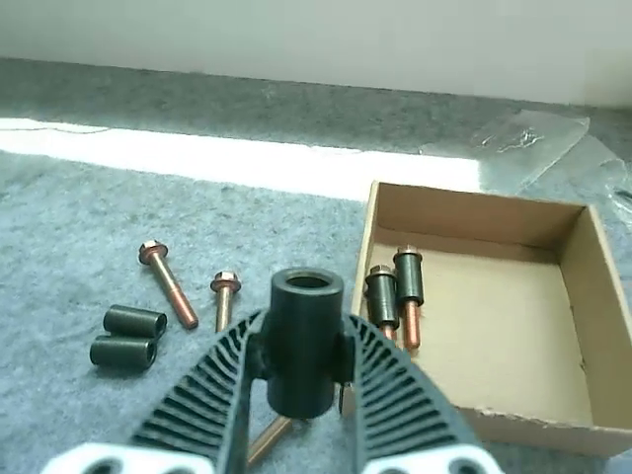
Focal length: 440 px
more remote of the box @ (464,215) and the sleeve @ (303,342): box
